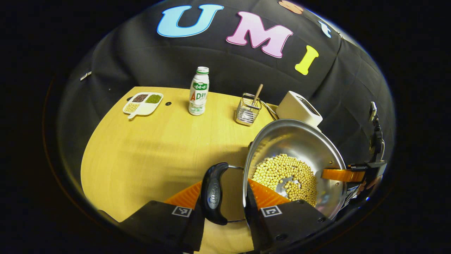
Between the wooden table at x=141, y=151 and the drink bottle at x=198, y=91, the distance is 28 centimeters.
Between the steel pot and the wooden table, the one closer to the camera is the steel pot.
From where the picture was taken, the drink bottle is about 35 centimeters away.
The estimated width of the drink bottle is 6 centimeters.
